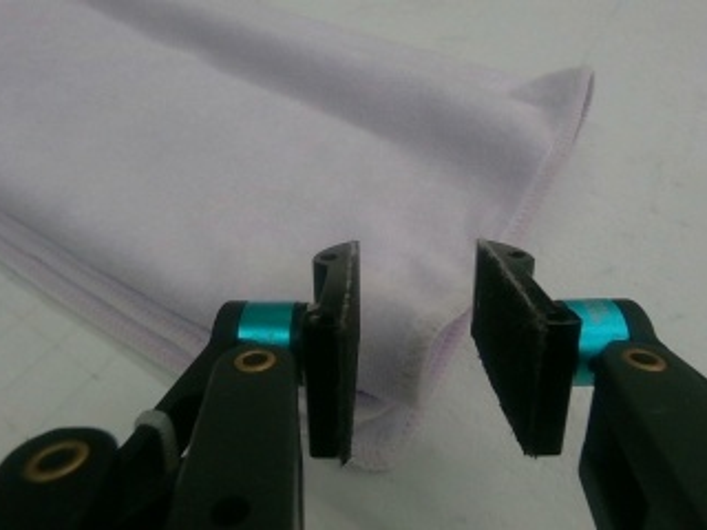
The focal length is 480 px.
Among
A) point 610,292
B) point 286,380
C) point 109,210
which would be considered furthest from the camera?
point 109,210

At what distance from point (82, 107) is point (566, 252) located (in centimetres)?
23.2

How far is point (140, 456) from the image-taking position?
2.39 inches

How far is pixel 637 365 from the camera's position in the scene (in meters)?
0.07

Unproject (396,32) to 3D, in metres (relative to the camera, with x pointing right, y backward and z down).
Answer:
(0.026, -0.287, -0.140)

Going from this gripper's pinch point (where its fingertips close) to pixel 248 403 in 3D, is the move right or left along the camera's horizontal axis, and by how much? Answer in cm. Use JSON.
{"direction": "left", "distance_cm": 2.6}

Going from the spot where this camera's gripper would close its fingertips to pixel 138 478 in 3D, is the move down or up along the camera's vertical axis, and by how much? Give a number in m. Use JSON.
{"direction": "down", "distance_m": 0.020}

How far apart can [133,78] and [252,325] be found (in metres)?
0.22

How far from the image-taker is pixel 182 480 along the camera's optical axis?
50 millimetres

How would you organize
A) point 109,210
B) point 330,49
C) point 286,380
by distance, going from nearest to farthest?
point 286,380, point 109,210, point 330,49

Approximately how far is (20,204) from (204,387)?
0.17 m

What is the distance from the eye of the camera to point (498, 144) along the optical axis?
190 millimetres

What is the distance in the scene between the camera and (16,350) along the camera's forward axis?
0.535 feet

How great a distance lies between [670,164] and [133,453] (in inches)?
9.18

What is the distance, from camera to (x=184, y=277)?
17.2cm

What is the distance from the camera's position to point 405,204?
0.19 meters

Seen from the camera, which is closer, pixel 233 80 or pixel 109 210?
pixel 109 210

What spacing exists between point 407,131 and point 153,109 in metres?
0.12

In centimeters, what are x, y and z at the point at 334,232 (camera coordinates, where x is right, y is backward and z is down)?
(-0.7, -18.2, -1.2)

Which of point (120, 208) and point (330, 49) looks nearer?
point (120, 208)

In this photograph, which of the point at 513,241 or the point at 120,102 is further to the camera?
the point at 120,102

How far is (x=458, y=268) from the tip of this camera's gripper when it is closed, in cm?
6.1

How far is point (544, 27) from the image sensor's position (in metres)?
0.28

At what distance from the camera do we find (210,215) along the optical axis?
0.19 m

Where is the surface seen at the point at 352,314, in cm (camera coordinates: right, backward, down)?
(0.0, -8.6, 0.9)

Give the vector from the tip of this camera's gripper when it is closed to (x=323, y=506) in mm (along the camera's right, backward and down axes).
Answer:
(-20, -17, 59)

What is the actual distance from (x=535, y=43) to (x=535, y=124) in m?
0.12
